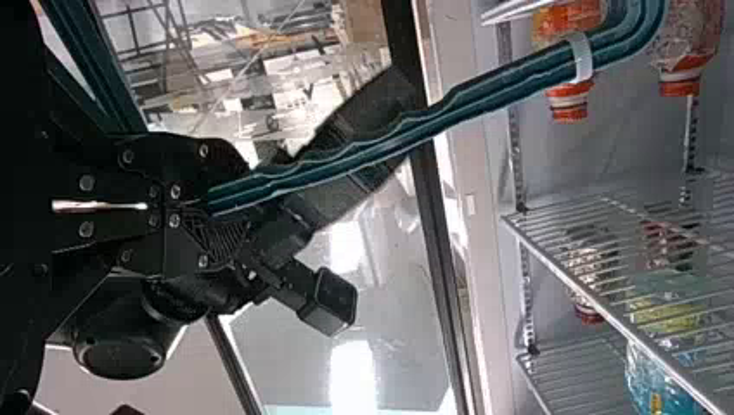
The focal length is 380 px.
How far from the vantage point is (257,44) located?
55.5 cm

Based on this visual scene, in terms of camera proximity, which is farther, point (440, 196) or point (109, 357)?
point (440, 196)

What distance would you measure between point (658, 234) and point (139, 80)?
2.528ft

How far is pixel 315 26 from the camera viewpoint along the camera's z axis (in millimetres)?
544

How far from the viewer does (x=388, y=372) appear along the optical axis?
773 mm

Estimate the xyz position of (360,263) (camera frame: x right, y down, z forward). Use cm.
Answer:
(-1.1, 10.6, 69.0)

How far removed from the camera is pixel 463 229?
620 mm

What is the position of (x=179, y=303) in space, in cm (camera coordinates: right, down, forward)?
(-16.7, 8.7, 33.2)

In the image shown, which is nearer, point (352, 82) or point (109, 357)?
point (109, 357)

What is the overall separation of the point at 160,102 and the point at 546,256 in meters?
0.596

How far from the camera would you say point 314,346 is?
0.757 metres

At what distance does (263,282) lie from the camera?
0.324 m

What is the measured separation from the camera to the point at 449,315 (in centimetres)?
67.9

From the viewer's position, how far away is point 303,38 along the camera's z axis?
55.0cm

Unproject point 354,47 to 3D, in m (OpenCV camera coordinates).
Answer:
(-0.019, -0.233, 0.551)

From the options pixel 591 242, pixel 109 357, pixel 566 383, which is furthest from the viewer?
pixel 566 383

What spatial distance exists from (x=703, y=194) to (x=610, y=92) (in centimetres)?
19.0

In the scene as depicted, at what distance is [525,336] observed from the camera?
2.272ft

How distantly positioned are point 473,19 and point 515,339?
1.819 ft

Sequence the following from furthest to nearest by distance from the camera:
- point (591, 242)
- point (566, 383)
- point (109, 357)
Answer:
point (566, 383) → point (591, 242) → point (109, 357)

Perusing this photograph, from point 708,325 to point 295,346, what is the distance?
2.114 feet

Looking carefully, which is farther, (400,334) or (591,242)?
(400,334)

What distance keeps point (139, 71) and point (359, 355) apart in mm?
637
